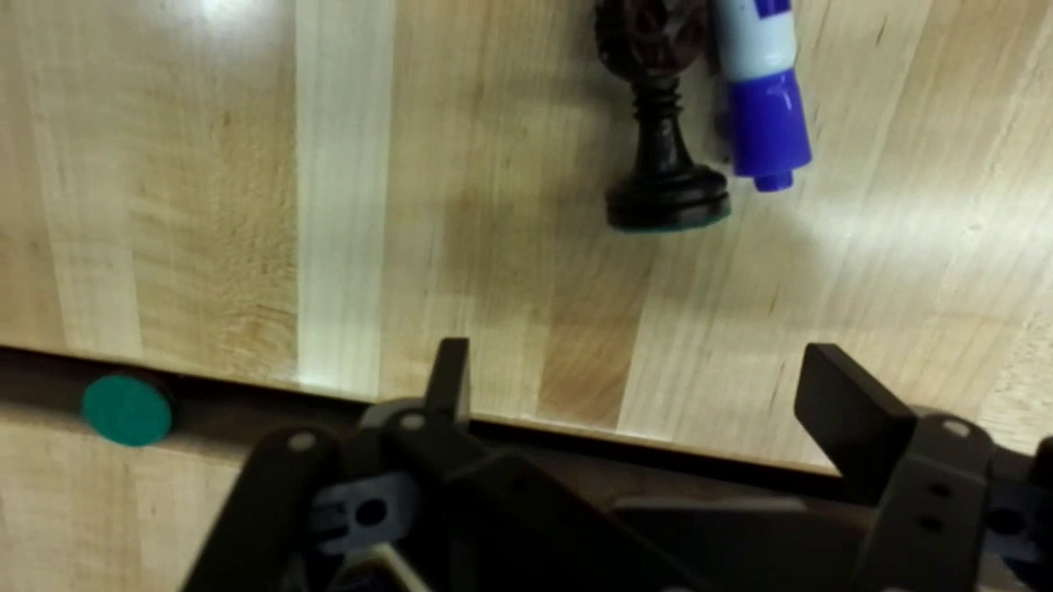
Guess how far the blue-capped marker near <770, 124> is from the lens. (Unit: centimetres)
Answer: Roughly 14.3 cm from the viewpoint.
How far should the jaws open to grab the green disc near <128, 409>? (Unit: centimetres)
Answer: I'd put it at 3.0 cm.
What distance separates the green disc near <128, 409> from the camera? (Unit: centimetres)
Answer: Maybe 19.8 cm.
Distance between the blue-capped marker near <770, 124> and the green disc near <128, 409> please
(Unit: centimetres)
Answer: Straight line: 21.1 cm.
